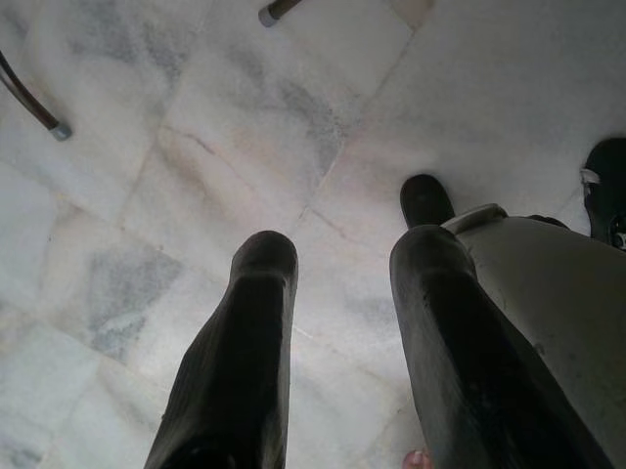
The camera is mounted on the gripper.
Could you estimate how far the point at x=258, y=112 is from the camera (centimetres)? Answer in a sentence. Measured from the camera, the point at x=258, y=112 is 60 cm away.
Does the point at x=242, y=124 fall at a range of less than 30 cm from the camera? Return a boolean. false
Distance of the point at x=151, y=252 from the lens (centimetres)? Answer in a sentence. The camera is separated from the point at x=151, y=252 by 68 cm.
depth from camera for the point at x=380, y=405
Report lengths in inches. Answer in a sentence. The distance between the lens and the point at x=380, y=405 is 26 in.
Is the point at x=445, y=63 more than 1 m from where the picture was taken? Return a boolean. false
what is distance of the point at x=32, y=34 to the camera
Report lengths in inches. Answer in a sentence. The distance between the lens and the point at x=32, y=34 is 25 in.
